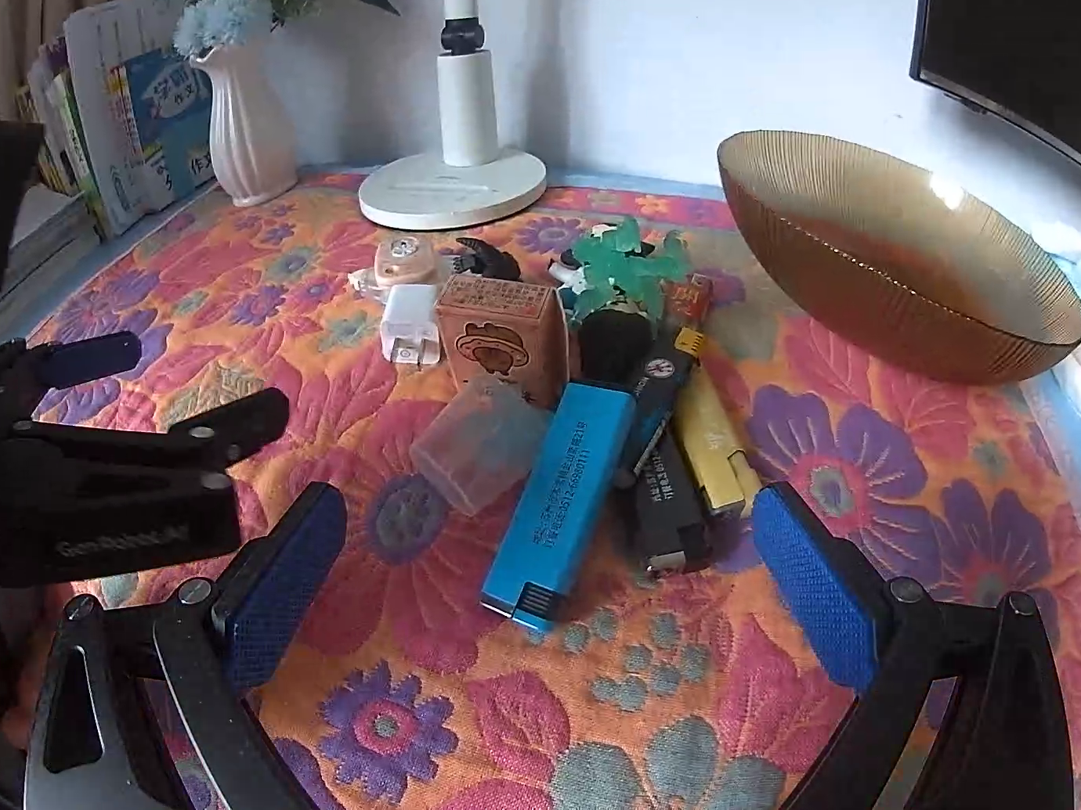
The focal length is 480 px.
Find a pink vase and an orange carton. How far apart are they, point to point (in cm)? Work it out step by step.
Pink vase: pixel (250, 126), depth: about 35.5 cm
Orange carton: pixel (498, 327), depth: about 16.6 cm
Offset in the image plane: about 32.8 cm
Depth offset = 35.5 - 16.6 = 18.9 cm
Distance = sqrt(offset in the image plane^2 + depth offset^2) = sqrt(32.8^2 + 18.9^2) = 37.9 cm
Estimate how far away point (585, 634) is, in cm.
12.8
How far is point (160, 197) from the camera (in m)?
0.450
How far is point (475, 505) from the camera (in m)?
0.149
